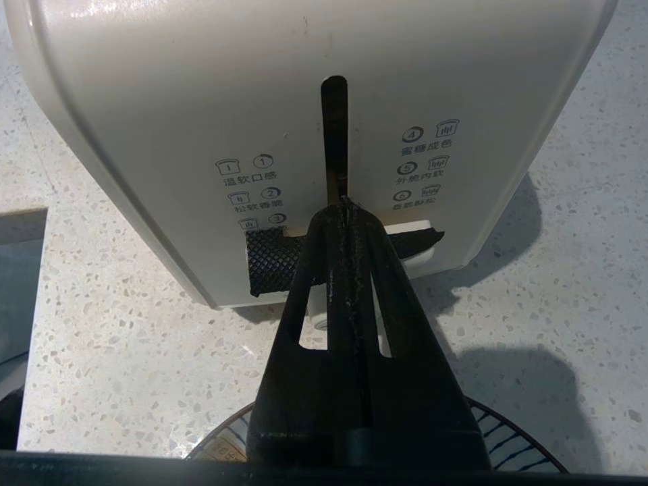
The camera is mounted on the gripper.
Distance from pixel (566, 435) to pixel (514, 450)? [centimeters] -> 4.2
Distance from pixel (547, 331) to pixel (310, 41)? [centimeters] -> 19.8
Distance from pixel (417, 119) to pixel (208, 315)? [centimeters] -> 16.4
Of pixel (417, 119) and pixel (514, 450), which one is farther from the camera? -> pixel (514, 450)
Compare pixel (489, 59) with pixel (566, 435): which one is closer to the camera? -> pixel (489, 59)
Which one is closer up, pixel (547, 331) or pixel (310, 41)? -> pixel (310, 41)
